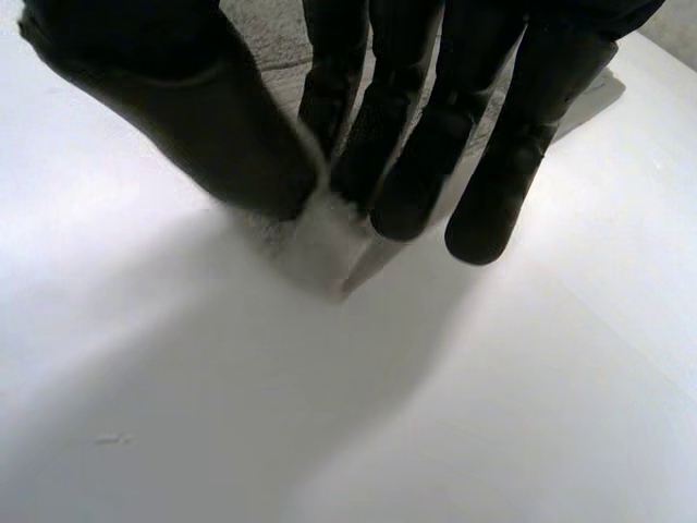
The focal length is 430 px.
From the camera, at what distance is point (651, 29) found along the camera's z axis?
547 millimetres

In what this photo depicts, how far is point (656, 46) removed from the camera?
539mm
